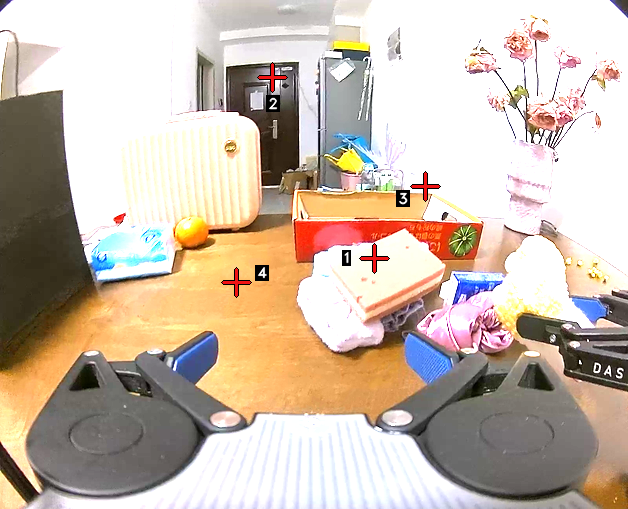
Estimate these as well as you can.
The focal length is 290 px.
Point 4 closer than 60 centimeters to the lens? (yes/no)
Yes

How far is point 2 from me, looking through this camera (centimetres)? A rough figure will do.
401

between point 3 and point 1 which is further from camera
point 3

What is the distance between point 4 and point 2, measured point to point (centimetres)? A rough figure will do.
472

